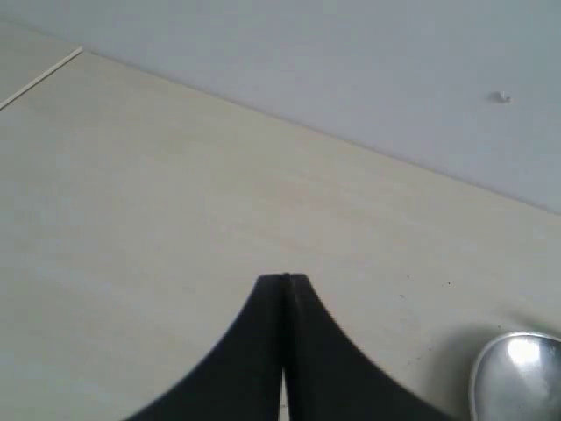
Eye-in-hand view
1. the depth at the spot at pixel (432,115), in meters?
0.518 m
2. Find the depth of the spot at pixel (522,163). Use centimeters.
53.6 cm
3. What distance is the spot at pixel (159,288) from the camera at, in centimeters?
34.4 cm
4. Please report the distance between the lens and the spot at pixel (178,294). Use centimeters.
34.4 cm
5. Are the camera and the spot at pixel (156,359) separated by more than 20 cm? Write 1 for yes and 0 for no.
1
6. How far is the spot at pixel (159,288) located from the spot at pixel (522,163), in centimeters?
45.2 cm
